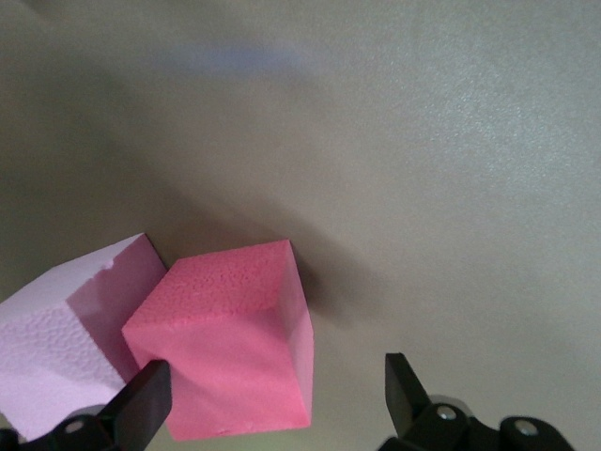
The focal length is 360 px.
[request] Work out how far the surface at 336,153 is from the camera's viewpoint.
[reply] It's roughly 16.4 centimeters from the lens.
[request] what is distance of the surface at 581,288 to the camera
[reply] That's 18.3 centimeters.
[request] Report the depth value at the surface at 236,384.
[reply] Somewhere near 14.0 centimeters.
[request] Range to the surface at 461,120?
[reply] 15.7 centimeters or so.
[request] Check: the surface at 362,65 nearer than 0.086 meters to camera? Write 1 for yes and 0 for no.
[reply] 0
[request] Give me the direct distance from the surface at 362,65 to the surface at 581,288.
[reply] roughly 15.7 centimeters
